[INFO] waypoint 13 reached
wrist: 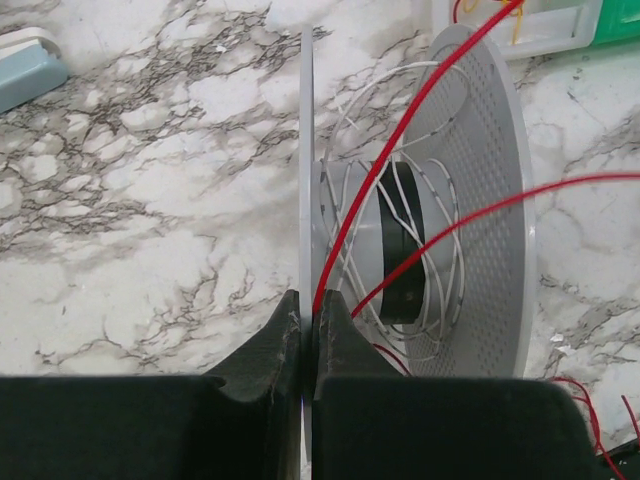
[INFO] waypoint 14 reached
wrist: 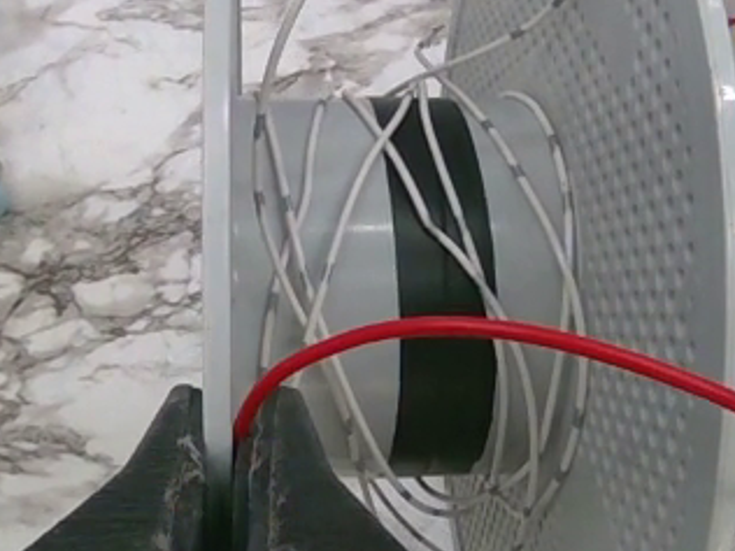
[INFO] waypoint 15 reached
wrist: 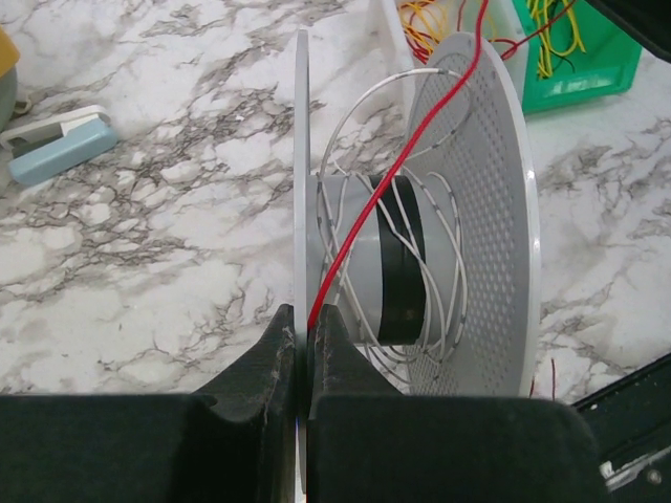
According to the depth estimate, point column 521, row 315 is 129 mm from the camera.
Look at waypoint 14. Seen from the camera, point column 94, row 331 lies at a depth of 481 mm.
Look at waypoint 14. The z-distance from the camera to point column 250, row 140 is 180 mm.
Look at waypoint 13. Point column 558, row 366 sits 303 mm from the camera.
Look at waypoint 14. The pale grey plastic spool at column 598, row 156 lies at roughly 168 mm from the camera.
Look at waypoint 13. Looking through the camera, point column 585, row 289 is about 311 mm away.
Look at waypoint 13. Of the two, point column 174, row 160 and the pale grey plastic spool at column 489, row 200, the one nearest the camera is the pale grey plastic spool at column 489, row 200.
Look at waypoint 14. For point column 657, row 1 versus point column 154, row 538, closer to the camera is point column 154, row 538.
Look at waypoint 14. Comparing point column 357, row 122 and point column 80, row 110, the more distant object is point column 80, row 110.
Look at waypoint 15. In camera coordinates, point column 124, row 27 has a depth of 502 mm.
